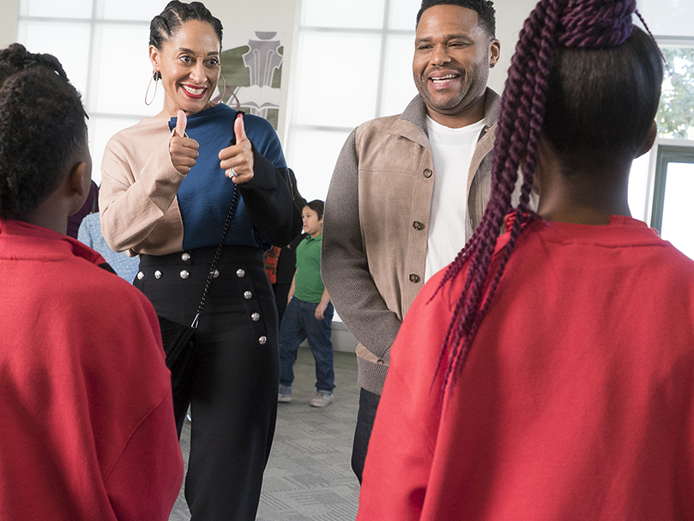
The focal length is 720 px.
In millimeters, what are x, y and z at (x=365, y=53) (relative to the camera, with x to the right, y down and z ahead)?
(187, -2151, 7500)

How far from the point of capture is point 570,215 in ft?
2.86

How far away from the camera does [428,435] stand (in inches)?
33.8

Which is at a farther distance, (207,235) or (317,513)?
(317,513)

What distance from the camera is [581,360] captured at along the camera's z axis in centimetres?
82

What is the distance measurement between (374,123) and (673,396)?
1058 millimetres

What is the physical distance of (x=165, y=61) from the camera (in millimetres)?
1799

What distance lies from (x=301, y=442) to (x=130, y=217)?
2.87 m

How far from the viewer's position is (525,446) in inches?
33.0

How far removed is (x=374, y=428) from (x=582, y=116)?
1.52 feet

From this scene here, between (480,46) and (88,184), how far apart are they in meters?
0.96

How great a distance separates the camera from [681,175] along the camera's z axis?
714 cm

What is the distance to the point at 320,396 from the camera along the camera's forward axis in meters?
5.29

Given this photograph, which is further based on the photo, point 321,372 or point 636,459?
point 321,372

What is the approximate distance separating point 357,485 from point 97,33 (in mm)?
6384

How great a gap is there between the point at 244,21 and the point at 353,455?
6.75 m

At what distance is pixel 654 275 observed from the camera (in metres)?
0.83

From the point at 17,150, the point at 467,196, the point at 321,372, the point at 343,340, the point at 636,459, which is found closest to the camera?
the point at 636,459

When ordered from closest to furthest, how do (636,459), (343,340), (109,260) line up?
(636,459), (109,260), (343,340)

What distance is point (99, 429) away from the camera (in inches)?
38.8

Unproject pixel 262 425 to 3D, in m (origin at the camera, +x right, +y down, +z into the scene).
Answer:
(-0.20, 0.38, 1.69)

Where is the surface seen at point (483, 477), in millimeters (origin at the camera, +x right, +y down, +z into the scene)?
(161, 256, 860)
